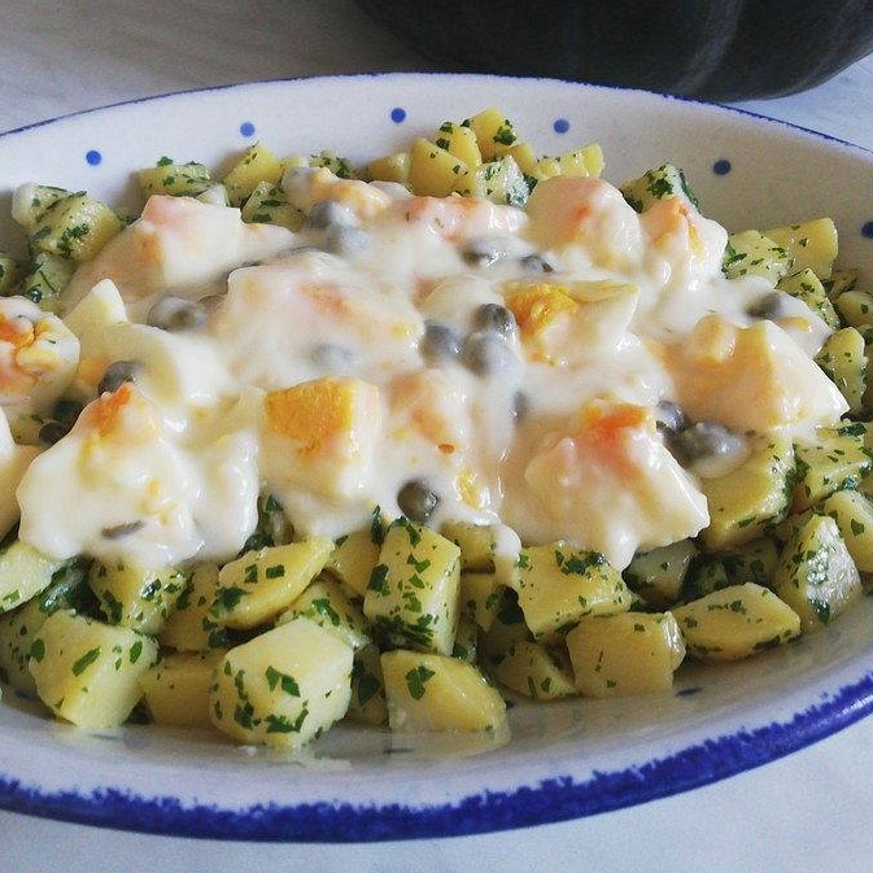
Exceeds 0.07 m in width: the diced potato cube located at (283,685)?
no

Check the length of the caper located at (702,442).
0.014 m

